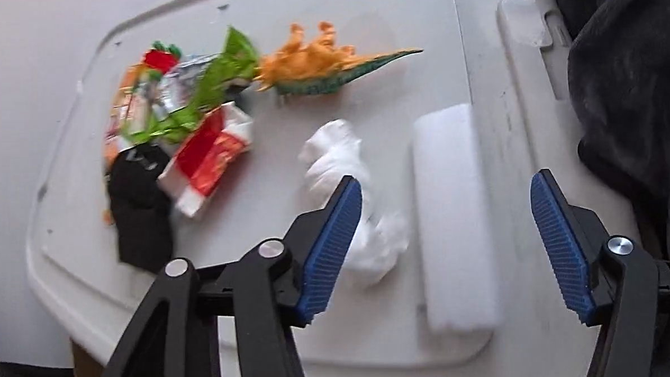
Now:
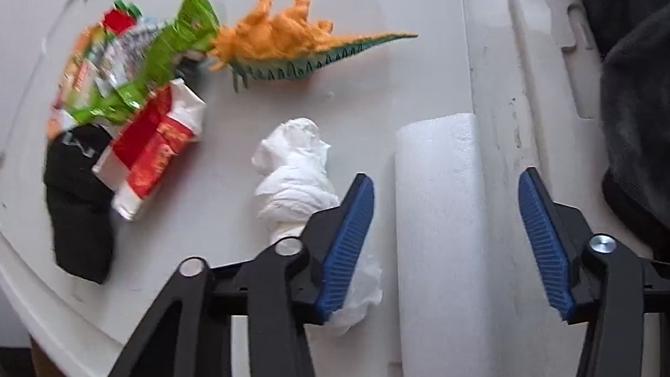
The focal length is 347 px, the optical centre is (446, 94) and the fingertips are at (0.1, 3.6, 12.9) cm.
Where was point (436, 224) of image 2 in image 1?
[447, 192]
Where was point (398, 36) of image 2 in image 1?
[407, 52]
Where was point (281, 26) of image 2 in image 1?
[314, 52]
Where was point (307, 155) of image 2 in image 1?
[344, 145]
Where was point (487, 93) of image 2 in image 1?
[483, 90]
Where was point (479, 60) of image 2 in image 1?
[474, 65]
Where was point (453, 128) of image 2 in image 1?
[456, 115]
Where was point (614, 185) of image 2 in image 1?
[587, 149]
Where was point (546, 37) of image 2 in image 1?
[527, 41]
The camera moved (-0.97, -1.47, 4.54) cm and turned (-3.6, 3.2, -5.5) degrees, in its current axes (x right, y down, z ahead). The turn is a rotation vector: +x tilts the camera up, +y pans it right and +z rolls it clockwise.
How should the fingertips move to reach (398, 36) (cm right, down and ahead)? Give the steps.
In image 1: (407, 52)
Lens distortion: small
With the camera's turn undone = (407, 52) rotated by (3.6, -3.2, 5.5) degrees = (392, 25)
Shift in y = 25 - 36 = -11 px
Pixels from centre = 25 - 94 = -69 px
Depth = (focal length × move down - pixels from centre × move ahead) / shift = (347 × (-1.47) - (-69) × 4.54) / (-11) = (-510.09 - (-313.26)) / (-11) = -196.83 / (-11) = 17.9 cm
Right of the camera = (x - centre x) × depth / focal length = (398 - 446) × 17.9 / 347 = -2.5 cm
Down from the camera = (y - centre y) × depth / focal length = (36 - 94) × 17.9 / 347 = -3.0 cm
From the fingertips = (right, down, depth) - fingertips = (-2.5, -3.0, 17.9) - (0.1, 3.6, 12.9) = (-2.6, -6.6, 5.0) cm
Between the fingers? no
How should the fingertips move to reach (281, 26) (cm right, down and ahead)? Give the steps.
In image 1: (314, 52)
Lens distortion: too large to triangulate
Depth ≈ 16.0 cm
Right of the camera ≈ -8.4 cm
Down from the camera ≈ -3.4 cm
From the fingertips = (right, down, depth) - fingertips = (-8.4, -3.4, 16.0) - (0.1, 3.6, 12.9) = (-8.5, -7.0, 3.1) cm
Between the fingers? no
